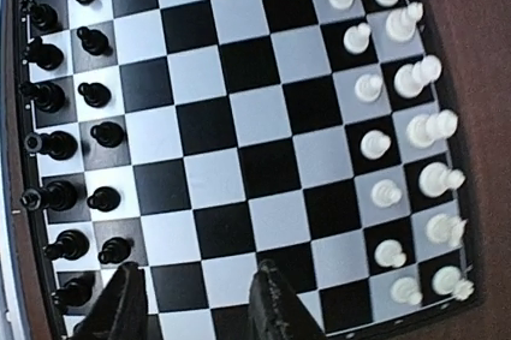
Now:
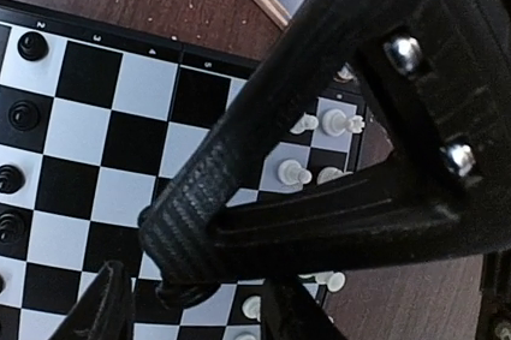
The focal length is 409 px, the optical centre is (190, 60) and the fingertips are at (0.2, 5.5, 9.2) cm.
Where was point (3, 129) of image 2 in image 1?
[82, 60]
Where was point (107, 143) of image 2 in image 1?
[166, 35]
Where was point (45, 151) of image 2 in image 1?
[119, 62]
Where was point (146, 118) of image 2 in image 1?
[190, 3]
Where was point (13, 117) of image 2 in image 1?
[87, 47]
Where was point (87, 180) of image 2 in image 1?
[160, 71]
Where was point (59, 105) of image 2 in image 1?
[118, 23]
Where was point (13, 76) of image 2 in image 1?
[79, 19]
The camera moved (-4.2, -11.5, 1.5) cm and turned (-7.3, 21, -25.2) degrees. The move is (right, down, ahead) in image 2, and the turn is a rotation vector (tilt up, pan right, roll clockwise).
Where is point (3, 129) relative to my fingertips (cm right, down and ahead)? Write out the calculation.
In image 1: (82, 60)
Lens distortion: significant, but it mostly cancels in the depth
Without the rotation = (82, 60) rotated by (7.3, -21, 25.2) degrees = (-77, -89)
Shift in y = -89 - 129 = -218 px
Pixels from centre = -89 - 60 = -149 px
Depth = (focal length * move down - pixels from centre * move ahead) / shift = (409 * (-11.5) - (-149) * 1.5) / (-218) = (-4703.5 - (-223.5)) / (-218) = -4480 / (-218) = 20.6 cm
Right of the camera ≈ -10.2 cm
Down from the camera ≈ 3.7 cm
From the fingertips = (right, down, depth) - fingertips = (-10.2, 3.7, 20.6) - (0.2, 5.5, 9.2) = (-10.4, -1.8, 11.4) cm
Would closing now pinch that exact spot? no
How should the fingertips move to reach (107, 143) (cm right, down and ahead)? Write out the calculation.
In image 1: (166, 35)
Lens distortion: small
Without the rotation = (166, 35) rotated by (7.3, -21, 25.2) degrees = (35, -65)
Shift in y = -65 - 143 = -208 px
Pixels from centre = -65 - 60 = -125 px
Depth = (focal length * move down - pixels from centre * move ahead) / shift = (409 * (-11.5) - (-125) * 1.5) / (-208) = (-4703.5 - (-187.5)) / (-208) = -4516 / (-208) = 21.7 cm
Right of the camera = (x - centre x) * depth / focal length = (107 - 190) * 21.7 / 409 = -4.4 cm
Down from the camera = (y - centre y) * depth / focal length = (143 - 60) * 21.7 / 409 = 4.4 cm
From the fingertips = (right, down, depth) - fingertips = (-4.4, 4.4, 21.7) - (0.2, 5.5, 9.2) = (-4.6, -1.1, 12.5) cm
Would closing now pinch that exact spot? no
